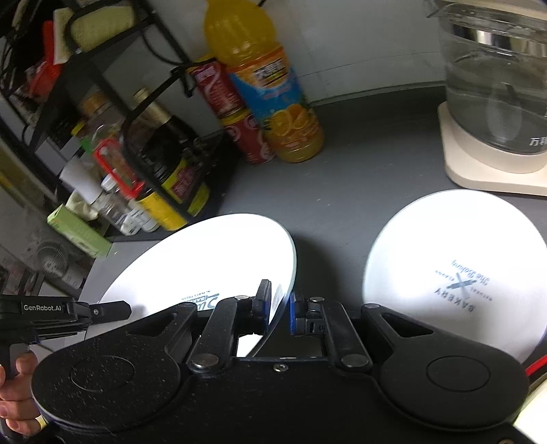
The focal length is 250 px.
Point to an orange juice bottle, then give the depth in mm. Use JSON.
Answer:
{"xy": [269, 92], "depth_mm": 277}

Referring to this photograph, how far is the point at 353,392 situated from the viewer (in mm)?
45

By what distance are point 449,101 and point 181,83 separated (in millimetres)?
378

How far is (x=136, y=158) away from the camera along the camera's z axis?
0.252 meters

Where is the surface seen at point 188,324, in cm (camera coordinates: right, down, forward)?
(-3.0, 3.3, 7.6)

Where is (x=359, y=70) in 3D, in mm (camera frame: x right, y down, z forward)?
(113, -224, 304)

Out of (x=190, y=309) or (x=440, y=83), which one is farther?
(x=440, y=83)

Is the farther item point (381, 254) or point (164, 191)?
point (164, 191)

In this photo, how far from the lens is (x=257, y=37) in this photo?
0.747ft

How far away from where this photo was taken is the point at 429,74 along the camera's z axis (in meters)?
0.273

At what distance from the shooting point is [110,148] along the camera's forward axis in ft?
0.868

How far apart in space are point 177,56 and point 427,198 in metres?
0.392

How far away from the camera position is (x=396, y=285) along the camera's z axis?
0.194 m

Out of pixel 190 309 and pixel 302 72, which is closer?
pixel 190 309

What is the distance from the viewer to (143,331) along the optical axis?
0.070 m

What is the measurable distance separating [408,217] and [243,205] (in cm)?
23.3

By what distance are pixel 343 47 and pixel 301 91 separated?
0.095m

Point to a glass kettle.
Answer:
(495, 79)

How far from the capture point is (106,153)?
0.265 metres
